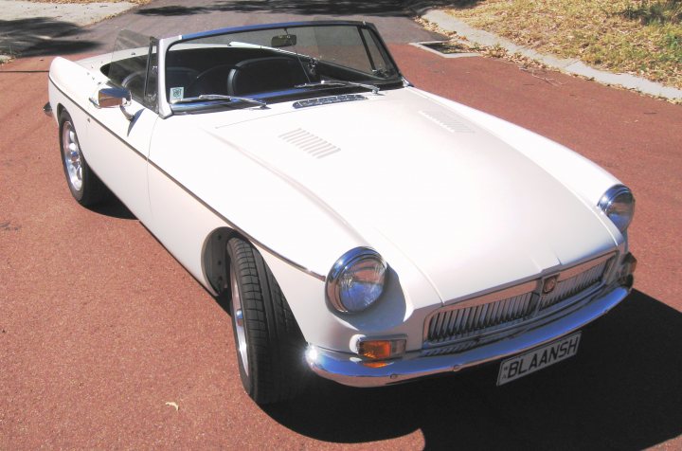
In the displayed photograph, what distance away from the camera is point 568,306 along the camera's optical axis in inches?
113

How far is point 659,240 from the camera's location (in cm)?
455

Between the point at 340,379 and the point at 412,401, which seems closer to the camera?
the point at 340,379

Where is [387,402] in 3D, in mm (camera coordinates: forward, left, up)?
(3018, -215, -811)

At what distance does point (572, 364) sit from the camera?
327 centimetres

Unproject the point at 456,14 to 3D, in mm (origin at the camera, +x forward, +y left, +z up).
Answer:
(14758, -2584, 4731)

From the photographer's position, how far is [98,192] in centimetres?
482

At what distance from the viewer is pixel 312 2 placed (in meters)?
18.0

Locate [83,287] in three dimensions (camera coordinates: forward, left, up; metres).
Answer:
(3.92, 1.53, -0.37)

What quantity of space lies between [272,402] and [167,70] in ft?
6.40

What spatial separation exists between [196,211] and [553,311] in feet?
5.53

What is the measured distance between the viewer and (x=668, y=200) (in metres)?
5.25

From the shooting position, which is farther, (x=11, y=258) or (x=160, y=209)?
(x=11, y=258)

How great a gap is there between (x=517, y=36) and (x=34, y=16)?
38.0ft

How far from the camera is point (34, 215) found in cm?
488

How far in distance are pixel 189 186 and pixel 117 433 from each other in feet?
3.78

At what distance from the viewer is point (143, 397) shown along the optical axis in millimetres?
3002

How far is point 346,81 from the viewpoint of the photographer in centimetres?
413

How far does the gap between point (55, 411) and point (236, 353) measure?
86cm

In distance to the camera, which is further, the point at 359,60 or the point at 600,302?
the point at 359,60

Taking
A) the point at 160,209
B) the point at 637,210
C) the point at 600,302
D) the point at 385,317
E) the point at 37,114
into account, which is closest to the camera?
the point at 385,317

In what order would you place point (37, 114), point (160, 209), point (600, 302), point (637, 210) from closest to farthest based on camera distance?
1. point (600, 302)
2. point (160, 209)
3. point (637, 210)
4. point (37, 114)

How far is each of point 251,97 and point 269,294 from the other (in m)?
1.49
